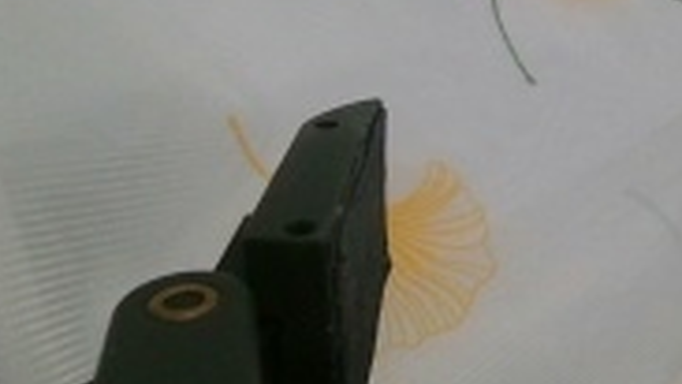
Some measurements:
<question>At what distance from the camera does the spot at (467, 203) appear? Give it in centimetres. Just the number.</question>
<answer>18.5</answer>
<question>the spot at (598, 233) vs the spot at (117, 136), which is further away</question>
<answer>spot at (598, 233)</answer>
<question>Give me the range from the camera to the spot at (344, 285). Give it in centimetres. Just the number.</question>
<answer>8.2</answer>
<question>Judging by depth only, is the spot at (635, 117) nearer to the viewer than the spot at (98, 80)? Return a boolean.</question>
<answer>false</answer>
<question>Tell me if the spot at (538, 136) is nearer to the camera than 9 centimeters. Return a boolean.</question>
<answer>false</answer>
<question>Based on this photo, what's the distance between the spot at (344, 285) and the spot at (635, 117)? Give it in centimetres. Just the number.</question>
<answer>16.0</answer>
